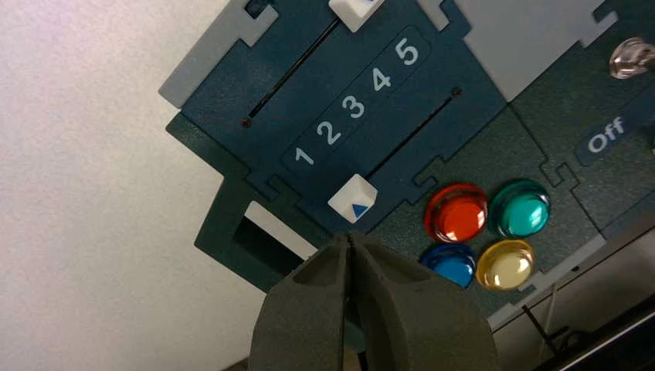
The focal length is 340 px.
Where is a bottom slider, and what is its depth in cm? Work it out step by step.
Pixel: (353, 199)
Endpoints: (339, 215), (369, 183)
Size in the image = √((369 − 339)² + (215 − 183)²) = 44 px
Real size ≈ 1.9 cm
Distance from the camera = focal length × real size ÷ size in the image = 340 × 1.9 ÷ 44 = 14.7 cm
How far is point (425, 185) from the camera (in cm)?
15.9
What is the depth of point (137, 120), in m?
0.215
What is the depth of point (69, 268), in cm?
25.1
